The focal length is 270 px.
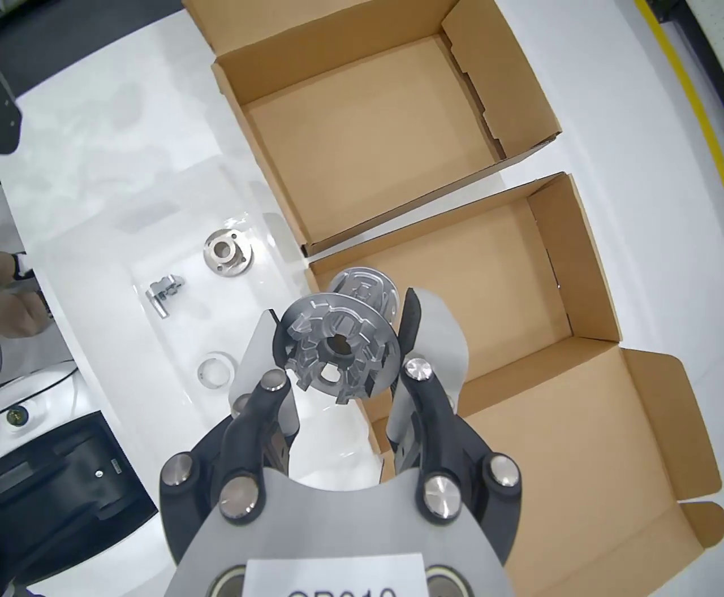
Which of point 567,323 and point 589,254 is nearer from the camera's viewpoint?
point 589,254

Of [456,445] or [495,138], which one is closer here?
[456,445]

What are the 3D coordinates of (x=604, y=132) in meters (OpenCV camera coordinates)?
(0.441, -0.293, 0.437)

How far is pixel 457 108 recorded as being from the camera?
353 millimetres

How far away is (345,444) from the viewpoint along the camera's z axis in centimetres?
34.5

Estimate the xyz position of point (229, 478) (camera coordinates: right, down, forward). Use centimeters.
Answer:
(-2.9, 4.2, 6.2)

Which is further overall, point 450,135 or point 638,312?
point 638,312

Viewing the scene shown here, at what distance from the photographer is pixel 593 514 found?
274 mm

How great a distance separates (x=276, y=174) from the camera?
31.9cm

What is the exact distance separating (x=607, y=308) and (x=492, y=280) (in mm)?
127

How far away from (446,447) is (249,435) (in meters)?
0.051

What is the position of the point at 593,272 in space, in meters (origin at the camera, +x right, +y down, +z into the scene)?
(0.277, -0.029, 0.302)

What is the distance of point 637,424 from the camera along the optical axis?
28.5 centimetres

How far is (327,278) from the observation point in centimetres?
33.4

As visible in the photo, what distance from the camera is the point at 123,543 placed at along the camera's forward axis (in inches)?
20.95

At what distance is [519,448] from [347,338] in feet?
0.950

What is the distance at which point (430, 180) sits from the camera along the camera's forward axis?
13.57 inches

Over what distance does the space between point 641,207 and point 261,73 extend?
2.107 feet

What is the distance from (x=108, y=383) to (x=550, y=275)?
58.0 cm

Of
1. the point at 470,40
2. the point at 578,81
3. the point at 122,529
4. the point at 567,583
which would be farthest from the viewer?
the point at 122,529

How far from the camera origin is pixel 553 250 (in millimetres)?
343

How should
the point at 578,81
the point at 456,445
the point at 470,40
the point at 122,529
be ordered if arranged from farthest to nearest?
the point at 122,529 > the point at 578,81 > the point at 470,40 > the point at 456,445

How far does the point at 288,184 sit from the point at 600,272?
375mm
